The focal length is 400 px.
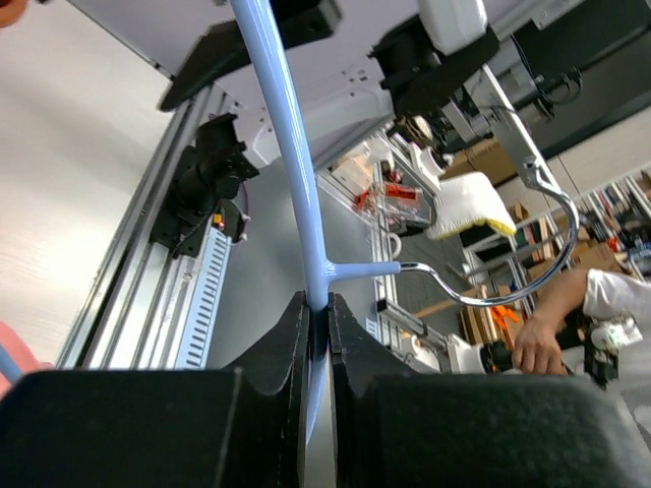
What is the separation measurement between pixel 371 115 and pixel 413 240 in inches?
119.14

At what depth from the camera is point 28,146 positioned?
0.456 meters

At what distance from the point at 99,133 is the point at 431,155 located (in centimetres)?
116.7

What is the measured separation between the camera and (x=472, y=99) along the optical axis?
93.8cm

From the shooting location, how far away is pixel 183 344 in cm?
48.8

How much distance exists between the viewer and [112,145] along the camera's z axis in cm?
54.4

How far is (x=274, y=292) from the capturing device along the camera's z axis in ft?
2.145

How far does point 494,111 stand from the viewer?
90.1 cm

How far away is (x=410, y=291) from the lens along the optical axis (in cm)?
291.2

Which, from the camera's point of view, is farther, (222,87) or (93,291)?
(222,87)

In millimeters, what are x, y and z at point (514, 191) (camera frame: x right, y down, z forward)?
(2042, -613, 4302)

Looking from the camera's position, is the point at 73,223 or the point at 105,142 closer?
the point at 73,223

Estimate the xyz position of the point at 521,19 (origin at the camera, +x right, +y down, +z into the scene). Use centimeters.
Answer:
(33.7, -39.5, 68.0)

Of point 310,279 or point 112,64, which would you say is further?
point 112,64

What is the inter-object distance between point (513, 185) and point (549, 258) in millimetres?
1023

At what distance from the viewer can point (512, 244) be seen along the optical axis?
4000mm

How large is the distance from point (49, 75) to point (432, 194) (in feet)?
4.137

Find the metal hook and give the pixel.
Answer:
[567,249]

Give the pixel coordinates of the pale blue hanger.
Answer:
[295,142]
